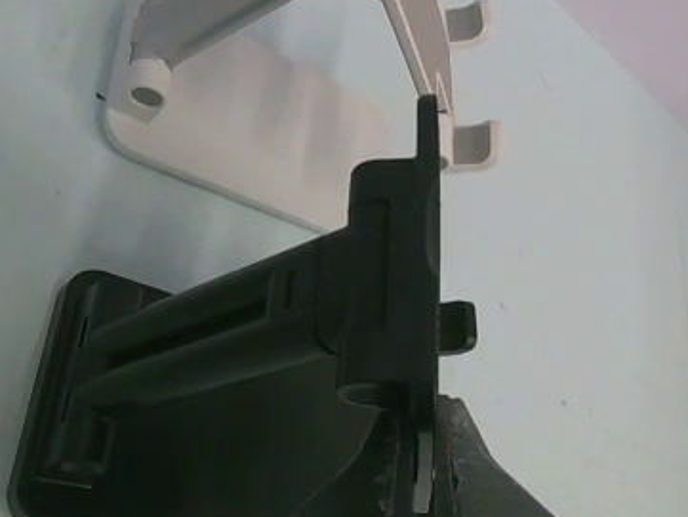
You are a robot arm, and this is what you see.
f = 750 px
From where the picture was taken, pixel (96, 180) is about 23.4cm away.
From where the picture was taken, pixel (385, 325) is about 12.3cm away.
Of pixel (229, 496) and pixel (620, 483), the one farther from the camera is pixel (620, 483).
